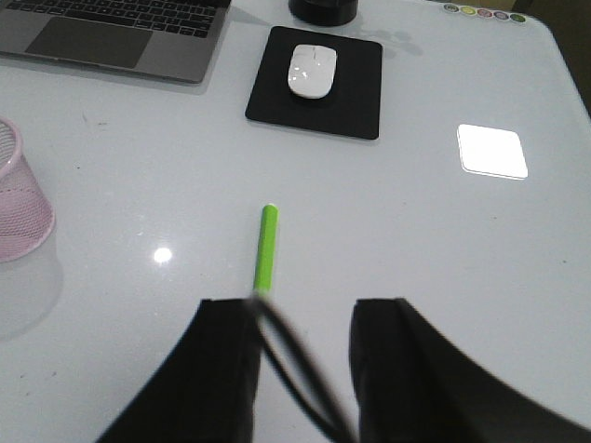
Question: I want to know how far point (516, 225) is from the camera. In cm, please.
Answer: about 49.6 centimeters

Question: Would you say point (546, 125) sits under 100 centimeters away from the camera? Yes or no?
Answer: yes

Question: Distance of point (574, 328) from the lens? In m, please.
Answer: about 0.431 meters

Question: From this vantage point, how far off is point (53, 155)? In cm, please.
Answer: about 48.5 centimeters

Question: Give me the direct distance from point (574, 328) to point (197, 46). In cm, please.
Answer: about 54.3 centimeters

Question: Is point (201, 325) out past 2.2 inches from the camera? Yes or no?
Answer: yes

